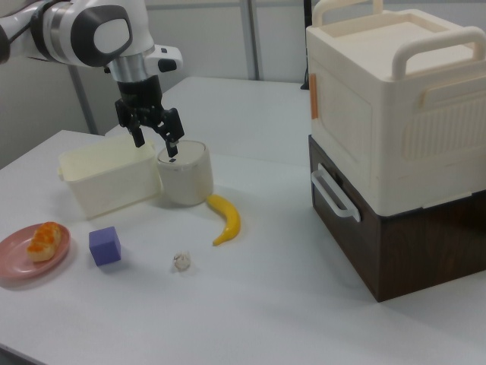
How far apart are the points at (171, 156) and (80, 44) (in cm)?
29.3
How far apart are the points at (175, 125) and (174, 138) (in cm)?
2.5
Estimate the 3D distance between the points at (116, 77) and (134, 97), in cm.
4.7
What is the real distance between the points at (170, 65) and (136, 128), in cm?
18.4
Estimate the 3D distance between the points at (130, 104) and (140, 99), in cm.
2.5
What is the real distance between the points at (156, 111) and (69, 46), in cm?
21.3
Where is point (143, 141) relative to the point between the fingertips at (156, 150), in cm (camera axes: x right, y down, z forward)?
-3.3, -2.1, 2.3
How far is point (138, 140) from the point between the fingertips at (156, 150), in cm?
4.7
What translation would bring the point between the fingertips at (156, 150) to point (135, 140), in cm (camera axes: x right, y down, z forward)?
-4.5, -2.1, 0.3
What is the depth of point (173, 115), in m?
0.86
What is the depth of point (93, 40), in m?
0.69
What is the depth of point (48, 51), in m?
0.72
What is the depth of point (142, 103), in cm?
84.5
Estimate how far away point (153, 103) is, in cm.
85.5
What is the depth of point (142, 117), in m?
0.89
